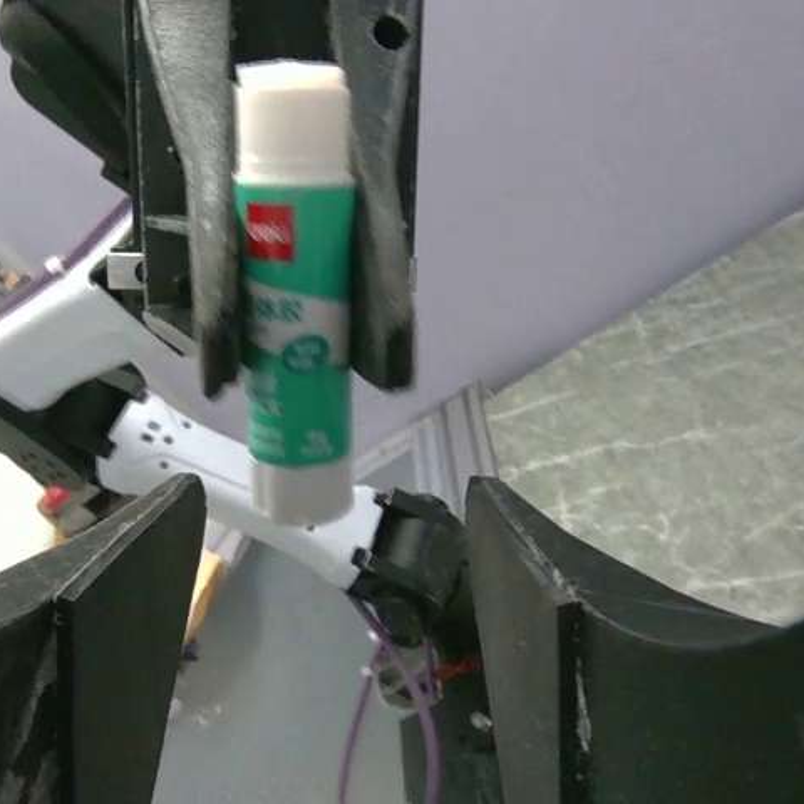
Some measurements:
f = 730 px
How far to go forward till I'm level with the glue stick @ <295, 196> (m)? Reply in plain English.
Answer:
Along the gripper's pointing direction, the glue stick @ <295, 196> lies ahead of the fingertips by 0.014m.
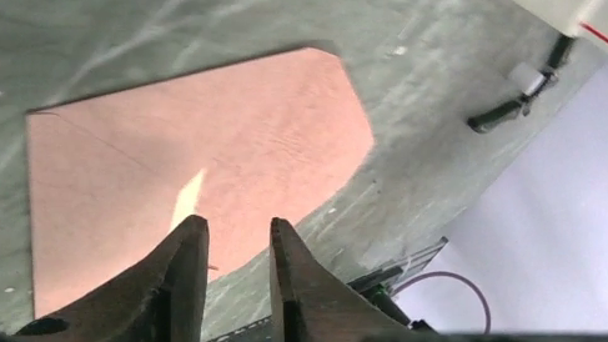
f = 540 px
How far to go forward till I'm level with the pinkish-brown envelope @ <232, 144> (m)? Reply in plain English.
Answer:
Along the gripper's pointing direction, the pinkish-brown envelope @ <232, 144> lies ahead of the fingertips by 0.071m.
